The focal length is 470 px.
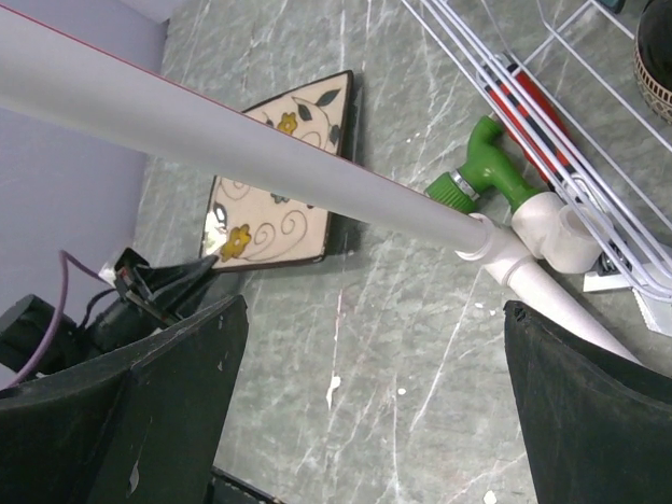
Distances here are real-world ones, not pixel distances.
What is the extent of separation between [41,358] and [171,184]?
33.8cm

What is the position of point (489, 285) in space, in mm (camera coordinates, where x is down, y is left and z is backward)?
(27, -120, -354)

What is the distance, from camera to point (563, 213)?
0.908 feet

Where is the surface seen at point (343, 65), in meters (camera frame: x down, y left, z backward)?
(-0.207, -0.009, -0.518)

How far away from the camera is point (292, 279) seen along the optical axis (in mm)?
523

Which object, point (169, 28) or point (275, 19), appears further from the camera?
point (169, 28)

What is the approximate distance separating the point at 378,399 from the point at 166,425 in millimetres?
335

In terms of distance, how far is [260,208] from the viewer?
1.730ft

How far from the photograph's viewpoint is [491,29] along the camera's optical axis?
0.386 metres

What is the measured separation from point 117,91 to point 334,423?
0.376 m

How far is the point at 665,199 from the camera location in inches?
10.72

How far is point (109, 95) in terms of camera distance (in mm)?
140

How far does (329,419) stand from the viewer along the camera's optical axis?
0.453 meters

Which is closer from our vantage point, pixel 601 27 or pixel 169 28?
pixel 601 27

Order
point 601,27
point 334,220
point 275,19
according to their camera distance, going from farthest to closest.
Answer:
1. point 275,19
2. point 334,220
3. point 601,27

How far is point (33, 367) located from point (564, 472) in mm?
548

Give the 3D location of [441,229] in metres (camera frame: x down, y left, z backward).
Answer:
(-0.013, -0.062, -0.271)

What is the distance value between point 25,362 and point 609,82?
588 millimetres

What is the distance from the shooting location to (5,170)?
772 mm

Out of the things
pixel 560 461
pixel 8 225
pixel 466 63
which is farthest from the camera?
pixel 8 225

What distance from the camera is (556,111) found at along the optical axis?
0.333m

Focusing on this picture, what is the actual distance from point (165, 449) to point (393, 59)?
1.451 feet

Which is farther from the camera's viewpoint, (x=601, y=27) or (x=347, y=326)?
(x=347, y=326)
